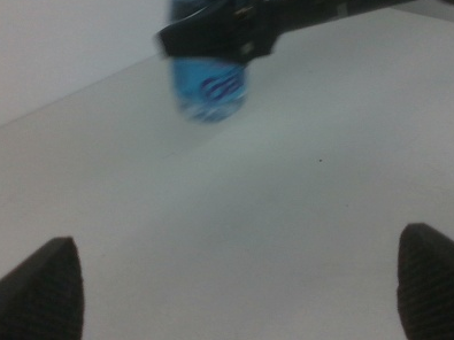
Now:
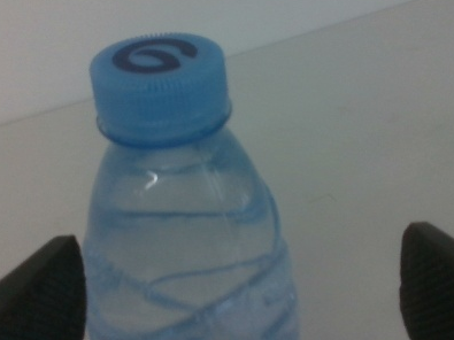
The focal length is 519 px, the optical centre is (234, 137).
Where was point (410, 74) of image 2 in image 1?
hidden
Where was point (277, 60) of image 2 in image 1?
[137, 77]
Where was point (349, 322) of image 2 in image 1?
[185, 216]
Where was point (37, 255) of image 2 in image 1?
on the gripper
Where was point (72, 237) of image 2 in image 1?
on the gripper
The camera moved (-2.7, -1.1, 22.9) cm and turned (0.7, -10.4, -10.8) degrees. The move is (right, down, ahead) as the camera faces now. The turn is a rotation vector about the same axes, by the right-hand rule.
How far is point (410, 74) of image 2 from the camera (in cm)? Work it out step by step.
Match in image 1: hidden, so can't triangulate
Depth by eye ≈ 45.5 cm
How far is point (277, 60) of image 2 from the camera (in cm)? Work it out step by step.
Match in image 1: (137, 77)
Lens distortion: small
Corrected for the turn = (137, 77) rotated by (-0.7, 10.4, 10.8) degrees = (244, 76)
Parallax in x = 244 − 277 = -33 px
Pixels from centre = 244 − 234 = 10 px
Depth = (focal length × move right − pixels from centre × move ahead) / parallax = (519 × (-2.7) − 10 × 22.9) / (-33) = (-1401.3 − 229) / (-33) = -1630.3 / (-33) = 49.4 cm
